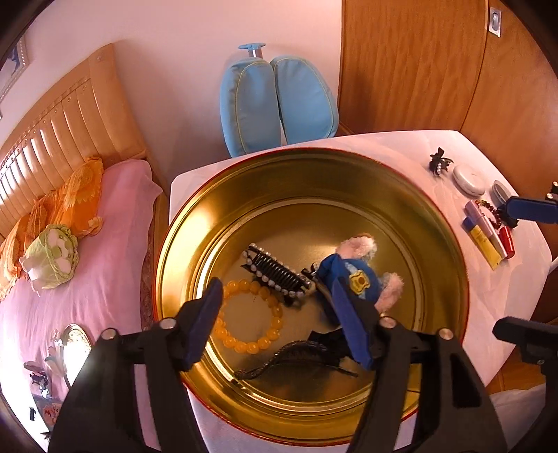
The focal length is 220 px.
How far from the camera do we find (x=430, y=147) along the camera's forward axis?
0.367 meters

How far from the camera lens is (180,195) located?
1.025 feet

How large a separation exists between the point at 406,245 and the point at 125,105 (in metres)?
1.063

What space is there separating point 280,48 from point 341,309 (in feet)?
3.574

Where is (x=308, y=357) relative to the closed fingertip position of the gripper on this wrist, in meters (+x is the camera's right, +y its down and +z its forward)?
(0.027, 0.076, 0.028)

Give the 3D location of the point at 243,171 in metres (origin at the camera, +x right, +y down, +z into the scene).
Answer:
(-0.035, -0.062, 0.221)

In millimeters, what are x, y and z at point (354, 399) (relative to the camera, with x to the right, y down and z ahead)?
(73, 160, 143)

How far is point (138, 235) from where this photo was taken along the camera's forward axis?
639mm

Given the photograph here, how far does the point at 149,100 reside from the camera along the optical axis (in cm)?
73.4

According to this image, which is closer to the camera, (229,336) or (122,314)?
(229,336)

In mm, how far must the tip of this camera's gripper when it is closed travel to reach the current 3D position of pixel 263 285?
91

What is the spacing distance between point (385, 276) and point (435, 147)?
0.393 metres

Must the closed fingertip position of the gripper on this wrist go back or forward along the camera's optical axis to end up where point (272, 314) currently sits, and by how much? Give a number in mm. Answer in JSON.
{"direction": "forward", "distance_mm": 73}

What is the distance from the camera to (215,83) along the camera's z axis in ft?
2.622

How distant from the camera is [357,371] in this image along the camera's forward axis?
0.162 metres

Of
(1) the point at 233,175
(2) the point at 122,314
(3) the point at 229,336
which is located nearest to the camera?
(3) the point at 229,336

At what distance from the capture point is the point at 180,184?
327 millimetres

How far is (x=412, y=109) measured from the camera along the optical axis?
0.594m

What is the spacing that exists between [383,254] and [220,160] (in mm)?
1115

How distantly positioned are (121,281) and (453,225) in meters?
0.783

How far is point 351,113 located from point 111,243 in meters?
1.238

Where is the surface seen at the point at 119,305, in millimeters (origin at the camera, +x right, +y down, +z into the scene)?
(-437, 214, 445)

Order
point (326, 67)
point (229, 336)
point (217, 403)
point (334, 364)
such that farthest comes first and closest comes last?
1. point (326, 67)
2. point (229, 336)
3. point (334, 364)
4. point (217, 403)

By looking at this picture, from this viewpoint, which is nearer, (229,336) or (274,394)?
(274,394)

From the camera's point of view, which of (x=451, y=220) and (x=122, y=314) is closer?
(x=451, y=220)

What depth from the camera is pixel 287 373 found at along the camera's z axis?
0.549 ft

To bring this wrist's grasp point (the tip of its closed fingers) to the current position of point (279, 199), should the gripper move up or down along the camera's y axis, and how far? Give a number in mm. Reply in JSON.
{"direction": "up", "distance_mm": 73}
